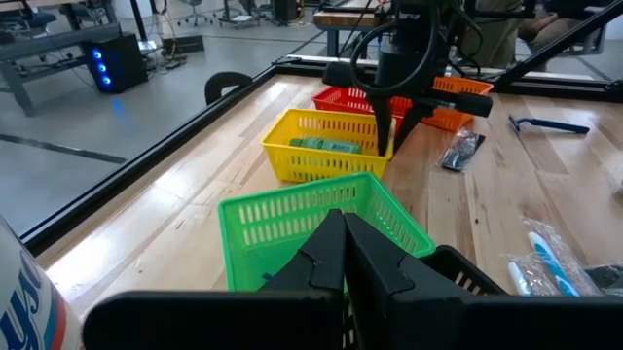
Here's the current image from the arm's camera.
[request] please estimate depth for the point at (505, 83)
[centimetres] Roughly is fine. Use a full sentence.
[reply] Seen from the camera, the point at (505, 83) lies at a depth of 73 cm.
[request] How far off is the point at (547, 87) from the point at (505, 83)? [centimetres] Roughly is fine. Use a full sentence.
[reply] Measured point to point, the point at (505, 83) and the point at (547, 87) are 9 cm apart.
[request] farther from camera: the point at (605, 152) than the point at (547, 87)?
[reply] No.
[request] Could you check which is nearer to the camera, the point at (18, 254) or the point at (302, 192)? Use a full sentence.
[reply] Of the point at (18, 254) and the point at (302, 192), the shallower in depth is the point at (18, 254).
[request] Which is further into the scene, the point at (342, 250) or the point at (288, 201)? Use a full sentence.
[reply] Seen from the camera, of the point at (342, 250) and the point at (288, 201) the further one is the point at (288, 201).
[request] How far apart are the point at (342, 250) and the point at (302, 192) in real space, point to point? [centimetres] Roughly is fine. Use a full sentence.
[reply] In the real scene, the point at (342, 250) and the point at (302, 192) are separated by 26 cm, point to point.
